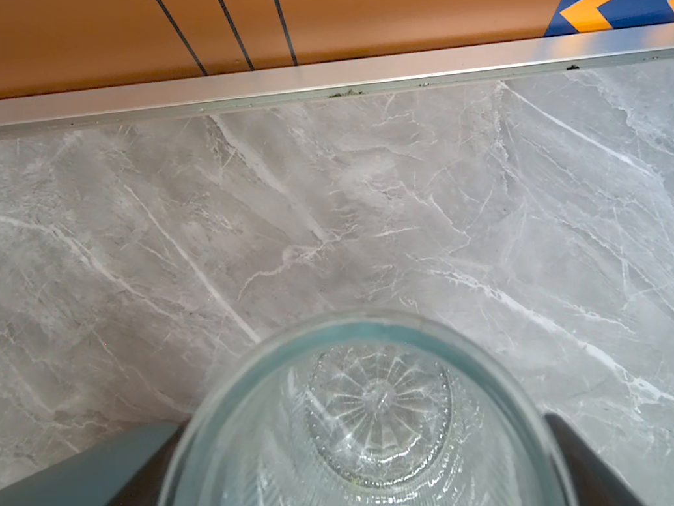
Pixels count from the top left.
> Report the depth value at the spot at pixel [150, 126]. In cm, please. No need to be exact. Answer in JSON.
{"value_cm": 32}
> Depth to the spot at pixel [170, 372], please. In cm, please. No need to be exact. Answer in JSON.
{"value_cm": 29}
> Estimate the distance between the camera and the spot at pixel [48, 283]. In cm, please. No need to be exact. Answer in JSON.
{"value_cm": 31}
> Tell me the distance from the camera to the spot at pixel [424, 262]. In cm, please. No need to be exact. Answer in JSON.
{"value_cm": 28}
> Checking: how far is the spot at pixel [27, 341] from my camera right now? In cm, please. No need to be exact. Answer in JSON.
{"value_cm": 30}
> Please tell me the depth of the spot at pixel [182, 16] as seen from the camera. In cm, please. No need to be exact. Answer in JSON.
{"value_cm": 29}
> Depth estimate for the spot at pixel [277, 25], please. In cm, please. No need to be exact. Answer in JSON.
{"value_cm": 30}
